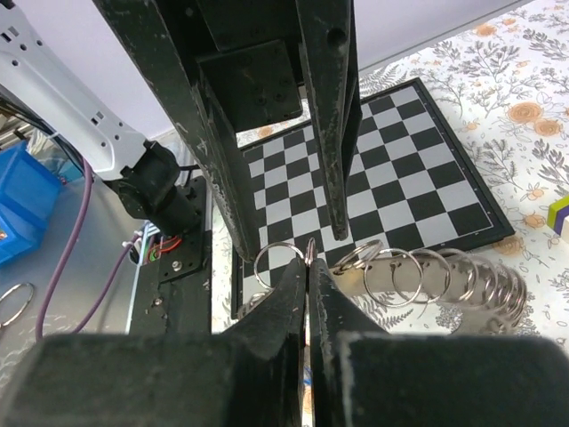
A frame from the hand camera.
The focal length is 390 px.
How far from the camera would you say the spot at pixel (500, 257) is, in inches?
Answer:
14.7 inches
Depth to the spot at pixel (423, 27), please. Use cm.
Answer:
73.0 centimeters
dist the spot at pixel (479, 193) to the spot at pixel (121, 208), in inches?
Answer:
23.8 inches
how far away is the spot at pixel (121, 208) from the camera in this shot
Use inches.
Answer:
28.6 inches
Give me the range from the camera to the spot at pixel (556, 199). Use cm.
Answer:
38.7 centimeters
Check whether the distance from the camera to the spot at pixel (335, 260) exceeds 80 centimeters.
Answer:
no
